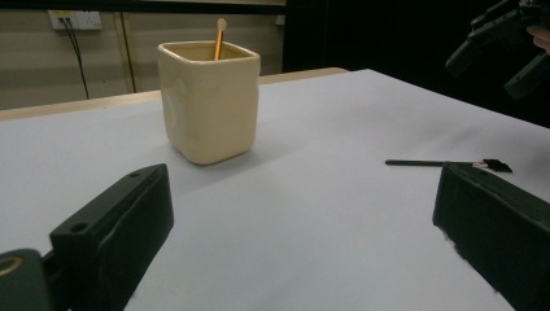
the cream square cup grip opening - 10 cm
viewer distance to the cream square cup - 25 cm
